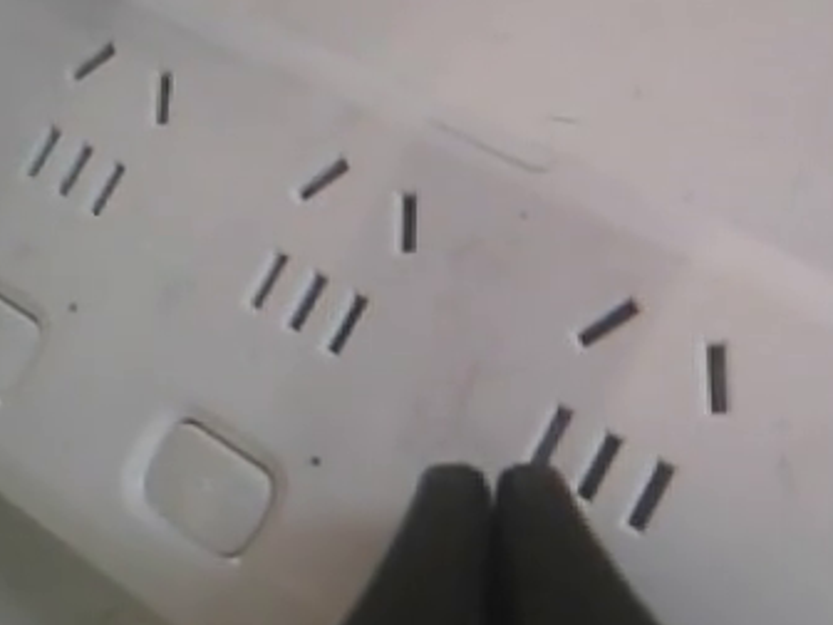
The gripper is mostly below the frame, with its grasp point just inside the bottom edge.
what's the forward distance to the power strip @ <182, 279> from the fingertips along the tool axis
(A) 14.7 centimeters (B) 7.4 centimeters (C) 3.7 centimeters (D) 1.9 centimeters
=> (C) 3.7 centimeters
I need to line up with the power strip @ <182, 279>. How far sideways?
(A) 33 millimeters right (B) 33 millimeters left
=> (B) 33 millimeters left
